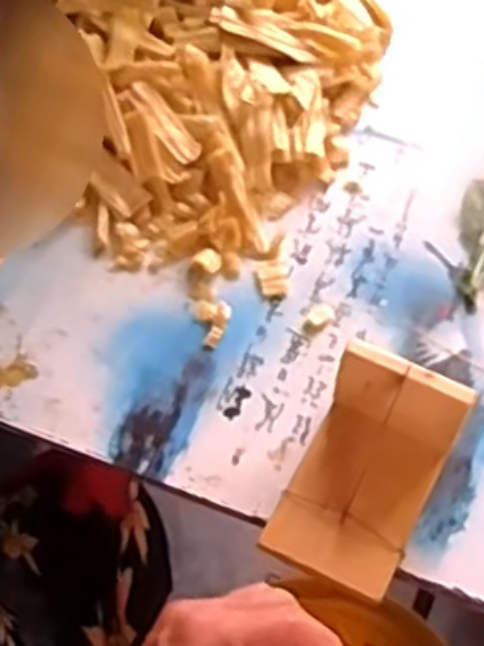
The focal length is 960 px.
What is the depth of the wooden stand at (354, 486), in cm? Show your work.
Opposite edges: (416, 363), (318, 575)
Actual span ≈ 12.9 cm
Apparent span = √((416 − 318)² + (575 − 363)²) = 234 px
Depth = focal length × actual span / apparent span = 960 × 12.9 / 234 = 52.9 cm
